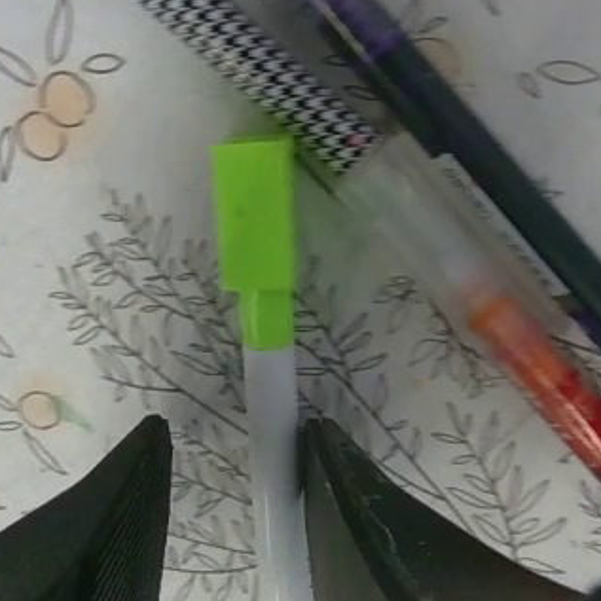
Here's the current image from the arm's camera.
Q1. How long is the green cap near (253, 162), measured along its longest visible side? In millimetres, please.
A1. 35 millimetres.

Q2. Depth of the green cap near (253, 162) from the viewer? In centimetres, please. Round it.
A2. About 13 centimetres.

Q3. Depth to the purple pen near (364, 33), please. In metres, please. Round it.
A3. About 0.12 metres from the camera.

